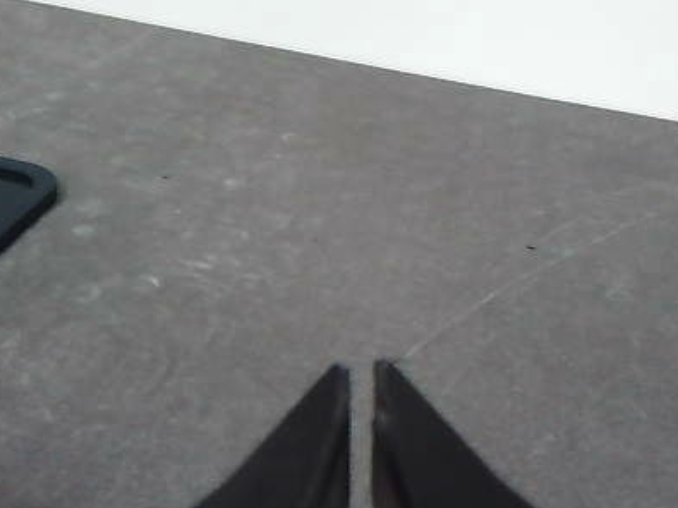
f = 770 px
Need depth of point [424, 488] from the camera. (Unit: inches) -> Somewhere near 3.4 inches.
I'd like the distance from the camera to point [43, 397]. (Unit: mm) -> About 311 millimeters.
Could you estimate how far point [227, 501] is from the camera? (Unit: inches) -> Roughly 3.3 inches from the viewpoint.
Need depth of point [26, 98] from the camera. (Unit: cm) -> That's 54.5 centimeters.
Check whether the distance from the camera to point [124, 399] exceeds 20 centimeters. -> Yes.
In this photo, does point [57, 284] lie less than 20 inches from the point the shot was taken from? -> Yes.
